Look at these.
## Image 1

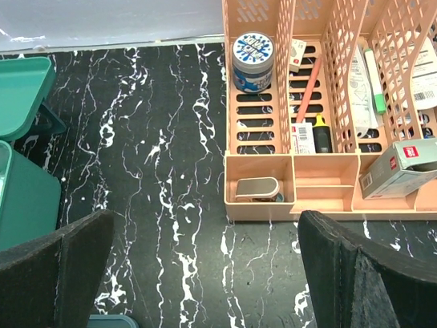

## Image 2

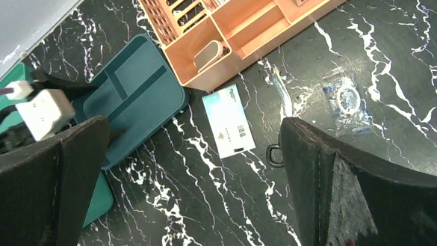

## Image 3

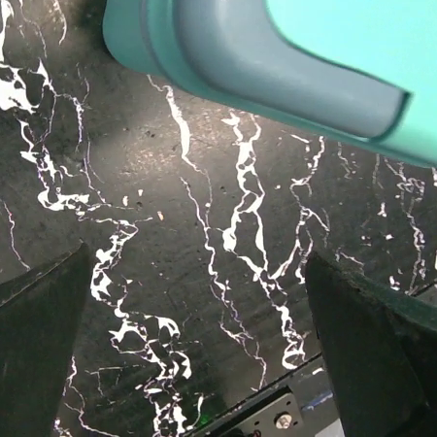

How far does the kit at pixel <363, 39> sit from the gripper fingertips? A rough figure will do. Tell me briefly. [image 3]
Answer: approx 4 in
